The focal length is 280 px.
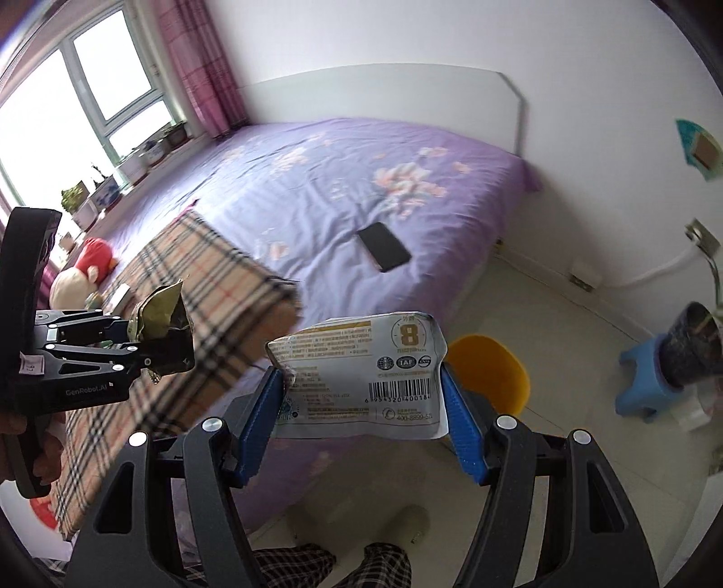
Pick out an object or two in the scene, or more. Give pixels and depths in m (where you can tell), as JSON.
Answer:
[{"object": "yellow bin", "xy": [493, 367], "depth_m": 0.587}, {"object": "blue stool", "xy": [646, 385]}, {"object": "purple bed", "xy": [316, 190], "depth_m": 0.835}, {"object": "silver-white pouch", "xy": [362, 362], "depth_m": 0.108}]

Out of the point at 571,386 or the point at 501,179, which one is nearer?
the point at 501,179

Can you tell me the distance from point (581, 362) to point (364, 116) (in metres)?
1.34

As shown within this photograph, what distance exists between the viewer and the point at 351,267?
0.59m

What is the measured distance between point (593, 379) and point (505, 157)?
0.84m

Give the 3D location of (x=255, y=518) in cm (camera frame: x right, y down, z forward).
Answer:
(-20.5, 42.9, 38.3)

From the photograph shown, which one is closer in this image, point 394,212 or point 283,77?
point 394,212

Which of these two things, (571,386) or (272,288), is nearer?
(272,288)

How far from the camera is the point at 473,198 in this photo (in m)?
0.63

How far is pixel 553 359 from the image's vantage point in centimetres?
81.2

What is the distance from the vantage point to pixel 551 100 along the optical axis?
0.50m

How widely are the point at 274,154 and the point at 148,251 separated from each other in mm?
972

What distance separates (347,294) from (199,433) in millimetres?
478

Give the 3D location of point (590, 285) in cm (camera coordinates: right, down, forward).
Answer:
(88.3, -4.8, 79.4)

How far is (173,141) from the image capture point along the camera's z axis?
1389 mm

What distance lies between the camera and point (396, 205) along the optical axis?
2.245 ft

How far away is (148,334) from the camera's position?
5.52 inches

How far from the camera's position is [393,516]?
636mm
